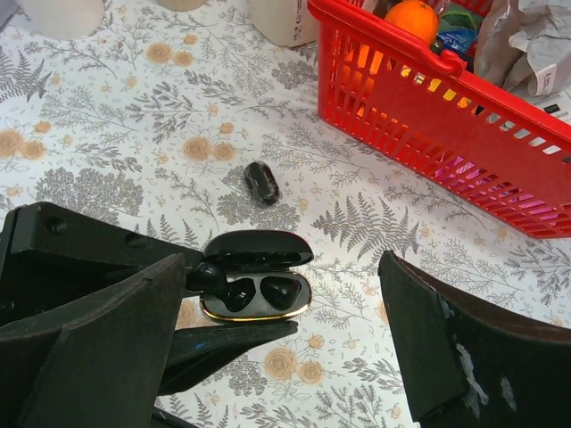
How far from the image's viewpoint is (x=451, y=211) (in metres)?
0.52

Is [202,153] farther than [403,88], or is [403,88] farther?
[202,153]

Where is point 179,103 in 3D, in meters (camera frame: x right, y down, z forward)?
(-0.164, -0.177, 0.541)

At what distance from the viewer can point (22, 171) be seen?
50.3cm

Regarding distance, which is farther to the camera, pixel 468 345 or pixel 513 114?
pixel 513 114

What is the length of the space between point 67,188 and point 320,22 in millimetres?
410

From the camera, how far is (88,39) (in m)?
0.56

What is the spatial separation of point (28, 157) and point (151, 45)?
25.6 cm

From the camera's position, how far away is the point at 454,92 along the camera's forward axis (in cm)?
34.6

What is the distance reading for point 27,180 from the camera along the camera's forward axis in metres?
0.50

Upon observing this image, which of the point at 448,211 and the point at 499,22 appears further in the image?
the point at 448,211

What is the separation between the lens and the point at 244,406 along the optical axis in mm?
442

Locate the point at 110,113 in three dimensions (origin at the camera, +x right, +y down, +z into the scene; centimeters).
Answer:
(-26.8, -15.9, 53.2)

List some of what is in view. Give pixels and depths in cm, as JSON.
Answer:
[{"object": "charging case", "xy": [259, 252], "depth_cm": 16.1}, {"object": "tablecloth", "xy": [107, 116], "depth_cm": 53.0}]

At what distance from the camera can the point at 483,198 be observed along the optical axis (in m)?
0.48

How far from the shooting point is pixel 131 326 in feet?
0.32

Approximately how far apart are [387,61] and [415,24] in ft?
0.59

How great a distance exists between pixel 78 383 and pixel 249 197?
0.44 meters
